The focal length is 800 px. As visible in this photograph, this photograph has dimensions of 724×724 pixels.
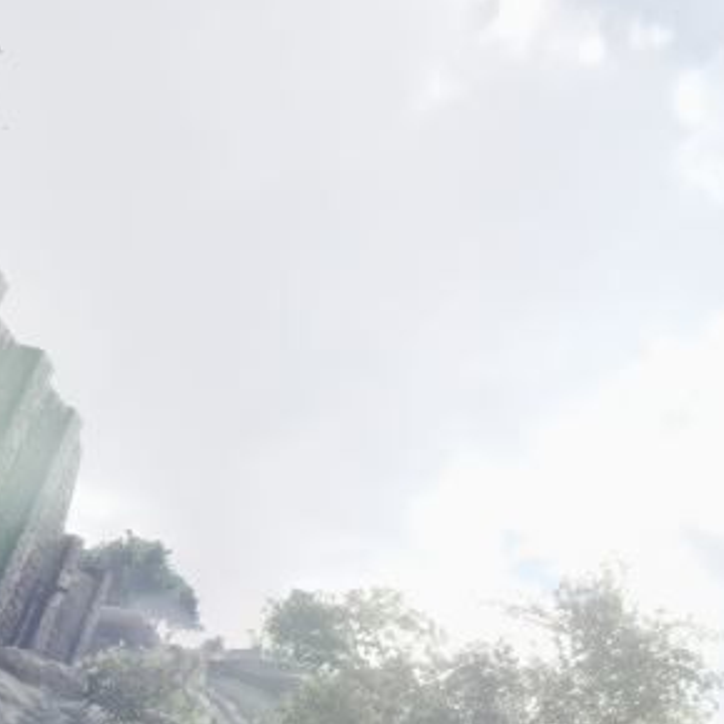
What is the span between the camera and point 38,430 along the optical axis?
3187 centimetres

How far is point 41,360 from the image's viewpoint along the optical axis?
3069cm

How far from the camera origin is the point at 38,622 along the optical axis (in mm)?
33401

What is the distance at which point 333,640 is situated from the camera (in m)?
9.15

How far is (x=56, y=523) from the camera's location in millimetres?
34571

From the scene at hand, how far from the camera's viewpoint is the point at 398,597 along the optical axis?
8268 millimetres

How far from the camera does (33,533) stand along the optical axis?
31801 millimetres
